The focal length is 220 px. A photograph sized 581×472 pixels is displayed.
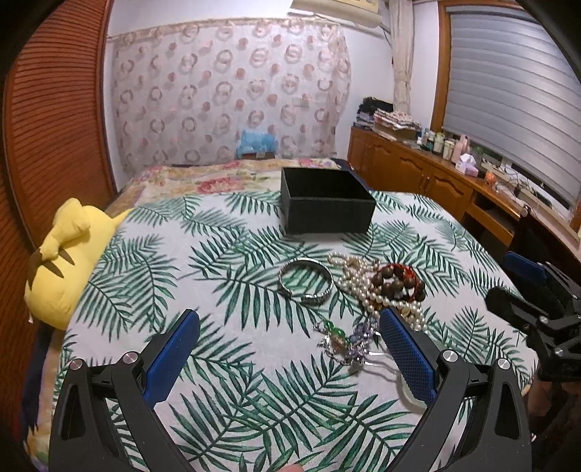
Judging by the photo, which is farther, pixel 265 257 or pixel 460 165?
pixel 460 165

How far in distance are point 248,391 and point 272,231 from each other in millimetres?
223

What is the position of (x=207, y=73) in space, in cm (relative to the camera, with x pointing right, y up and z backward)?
(-73.8, 154.4, -143.8)

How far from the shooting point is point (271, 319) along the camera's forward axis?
211 mm

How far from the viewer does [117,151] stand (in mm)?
1573

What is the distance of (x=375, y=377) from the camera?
165 mm

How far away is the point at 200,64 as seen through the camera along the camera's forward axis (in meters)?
1.36

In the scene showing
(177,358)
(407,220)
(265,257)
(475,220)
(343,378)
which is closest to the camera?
(177,358)

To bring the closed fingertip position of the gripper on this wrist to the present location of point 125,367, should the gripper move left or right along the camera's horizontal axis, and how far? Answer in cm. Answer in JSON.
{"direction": "left", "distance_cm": 5.7}

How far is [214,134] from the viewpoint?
182.1 centimetres

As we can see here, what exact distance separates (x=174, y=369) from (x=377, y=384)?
0.550 ft

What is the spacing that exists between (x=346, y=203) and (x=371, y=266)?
0.09 meters

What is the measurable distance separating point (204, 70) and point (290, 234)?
204.2 centimetres

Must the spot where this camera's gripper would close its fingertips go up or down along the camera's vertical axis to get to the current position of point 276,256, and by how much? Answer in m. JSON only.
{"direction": "up", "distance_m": 0.023}

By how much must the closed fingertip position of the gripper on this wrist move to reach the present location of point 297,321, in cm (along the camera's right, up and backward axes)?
(0.8, -3.8, -8.2)

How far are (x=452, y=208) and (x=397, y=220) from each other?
3.644 feet

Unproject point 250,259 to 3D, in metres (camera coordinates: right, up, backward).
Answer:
(-0.050, -0.015, -0.277)

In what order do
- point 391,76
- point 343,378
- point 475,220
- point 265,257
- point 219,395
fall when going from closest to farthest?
1. point 219,395
2. point 343,378
3. point 265,257
4. point 475,220
5. point 391,76

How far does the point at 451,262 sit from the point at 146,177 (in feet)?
4.91

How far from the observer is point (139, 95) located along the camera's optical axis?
1334 mm

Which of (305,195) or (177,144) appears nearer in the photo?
(305,195)

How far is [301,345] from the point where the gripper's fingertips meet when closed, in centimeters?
8.3

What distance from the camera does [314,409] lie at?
14.4cm

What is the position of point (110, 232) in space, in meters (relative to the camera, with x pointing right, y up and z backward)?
(-0.545, 0.045, -0.513)

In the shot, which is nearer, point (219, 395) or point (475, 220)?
point (219, 395)

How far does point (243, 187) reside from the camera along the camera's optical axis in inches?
44.51

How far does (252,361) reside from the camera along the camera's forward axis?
0.574 ft
